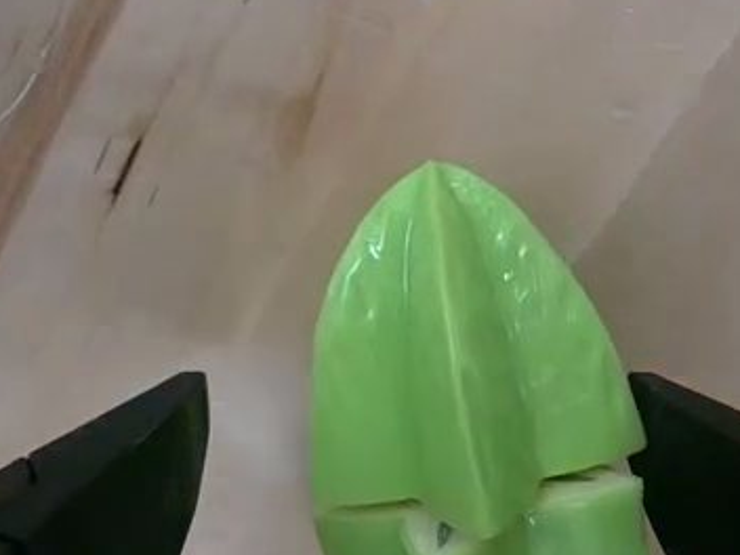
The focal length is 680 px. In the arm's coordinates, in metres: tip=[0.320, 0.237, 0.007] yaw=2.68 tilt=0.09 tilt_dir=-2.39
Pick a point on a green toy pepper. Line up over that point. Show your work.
Green toy pepper: at (478, 507)
Going straight down, the gripper lands at: (430, 409)
Offset right in the image ≈ 0.003 m
Offset up in the image ≈ -0.004 m
Image right, in the arm's axes = (cos(yaw), sin(yaw)) = (cos(2.68), sin(2.68)) = (-0.895, 0.445)
Image up, in the arm's axes = (-sin(yaw), cos(yaw)) = (-0.445, -0.895)
Move = offset right · image right + offset up · image up = 0.003 · (-0.895, 0.445) + (-0.004) · (-0.445, -0.895) = (-0.001, 0.005) m
Target = tip + move = (0.320, 0.237) + (-0.001, 0.005) = (0.319, 0.242) m
Distance to move = √((-0.001)² + 0.005²) = 0.005 m
Lined up before the move (within 0.02 m)? 0.005 < 0.02, so yes
